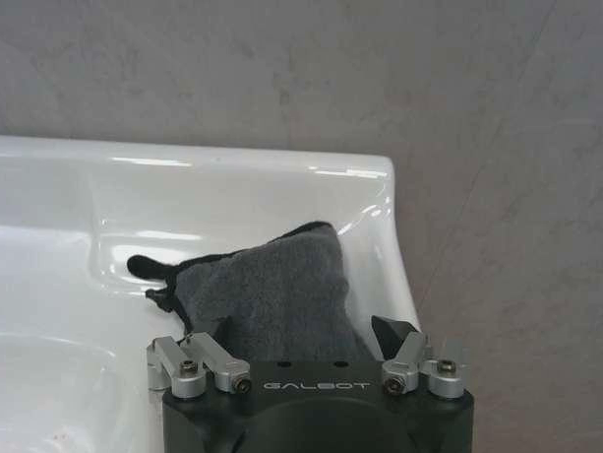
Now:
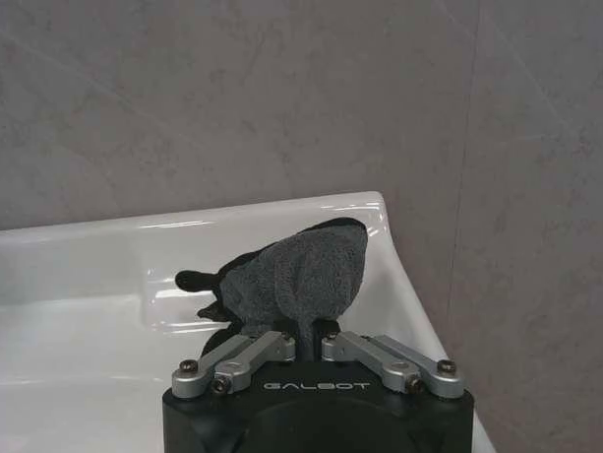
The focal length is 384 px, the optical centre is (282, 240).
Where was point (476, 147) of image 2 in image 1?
[515, 123]
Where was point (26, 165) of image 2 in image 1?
out of view
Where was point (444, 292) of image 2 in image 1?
[430, 270]
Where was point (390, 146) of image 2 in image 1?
[415, 104]
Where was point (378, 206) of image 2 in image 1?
[386, 177]
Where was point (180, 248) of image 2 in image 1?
[142, 190]
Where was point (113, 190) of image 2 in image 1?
[60, 103]
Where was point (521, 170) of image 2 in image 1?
[555, 158]
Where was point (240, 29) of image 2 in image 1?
out of view
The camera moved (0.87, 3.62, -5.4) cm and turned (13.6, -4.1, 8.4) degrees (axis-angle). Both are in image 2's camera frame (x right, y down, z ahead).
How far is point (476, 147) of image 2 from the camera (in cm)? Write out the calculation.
In image 1: (515, 123)
Lens distortion: small
Corrected for the turn = (515, 123) rotated by (-13.6, 4.1, -8.4) degrees = (527, 180)
Shift in x = 527 - 476 = 51 px
Pixels from centre = 527 - 282 = 245 px
Depth = (focal length * move right - pixels from centre * move ahead) / shift = (384 * 0.87 - 245 * (-5.4)) / 51 = (334.08 - (-1323)) / 51 = 1657.08 / 51 = 32.5 cm
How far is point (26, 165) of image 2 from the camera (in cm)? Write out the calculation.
In image 1: out of view, so can't triangulate
Estimated depth ≈ 32.3 cm
